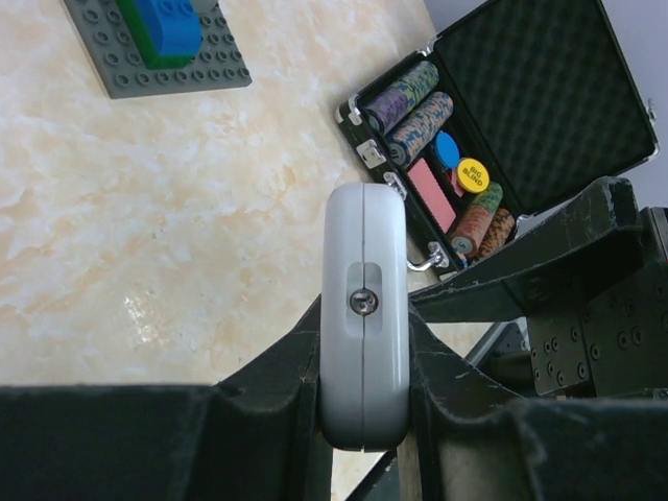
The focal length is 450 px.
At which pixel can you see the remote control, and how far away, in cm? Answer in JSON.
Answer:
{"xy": [364, 312], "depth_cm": 8.4}

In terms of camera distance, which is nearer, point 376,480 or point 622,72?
point 376,480

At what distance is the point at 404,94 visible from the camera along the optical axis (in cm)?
51.3

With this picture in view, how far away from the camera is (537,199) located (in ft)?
2.192

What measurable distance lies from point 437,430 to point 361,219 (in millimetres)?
41

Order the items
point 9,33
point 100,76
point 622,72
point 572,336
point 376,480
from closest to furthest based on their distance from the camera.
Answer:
point 572,336 → point 9,33 → point 100,76 → point 376,480 → point 622,72

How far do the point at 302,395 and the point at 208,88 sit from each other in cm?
36.2

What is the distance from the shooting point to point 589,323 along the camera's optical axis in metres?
0.166

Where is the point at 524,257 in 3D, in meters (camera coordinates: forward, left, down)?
(0.172, -0.075, 0.003)

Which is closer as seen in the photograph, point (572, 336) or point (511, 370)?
point (572, 336)

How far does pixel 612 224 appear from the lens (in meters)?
0.139

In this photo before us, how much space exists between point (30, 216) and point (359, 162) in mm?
318

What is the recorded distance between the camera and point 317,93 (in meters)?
0.487

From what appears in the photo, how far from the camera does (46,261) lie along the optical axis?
0.282m

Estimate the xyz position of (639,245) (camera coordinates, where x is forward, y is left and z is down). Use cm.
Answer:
(14.8, -10.5, -0.2)

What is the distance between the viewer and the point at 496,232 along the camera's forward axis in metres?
0.602

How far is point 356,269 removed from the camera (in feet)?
0.282

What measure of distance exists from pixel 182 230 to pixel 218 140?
0.090 meters
